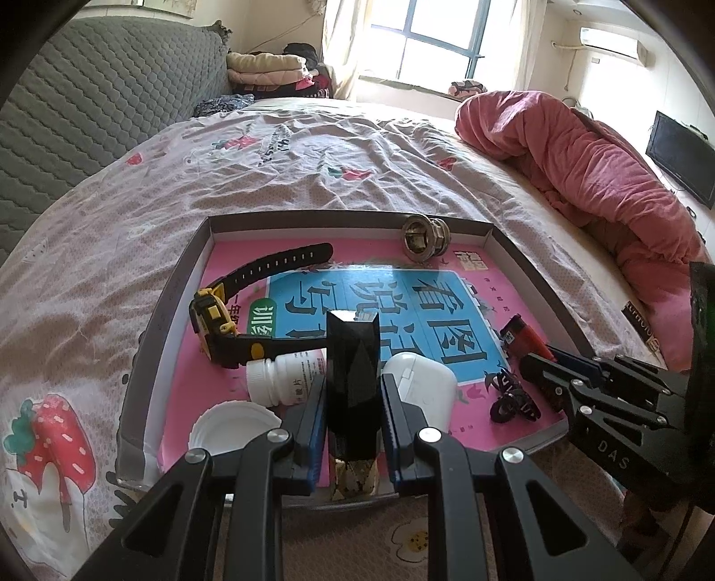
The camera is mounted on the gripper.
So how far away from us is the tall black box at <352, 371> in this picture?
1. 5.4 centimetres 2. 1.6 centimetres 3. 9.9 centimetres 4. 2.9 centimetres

3

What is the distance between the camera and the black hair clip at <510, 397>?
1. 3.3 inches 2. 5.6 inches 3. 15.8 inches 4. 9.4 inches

2

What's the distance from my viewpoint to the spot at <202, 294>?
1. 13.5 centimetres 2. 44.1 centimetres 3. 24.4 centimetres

1

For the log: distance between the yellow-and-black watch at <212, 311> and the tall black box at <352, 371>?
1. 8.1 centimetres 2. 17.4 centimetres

1

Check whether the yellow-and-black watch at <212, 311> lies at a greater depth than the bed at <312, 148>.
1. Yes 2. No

2

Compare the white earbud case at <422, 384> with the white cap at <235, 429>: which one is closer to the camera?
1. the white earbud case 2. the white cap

2

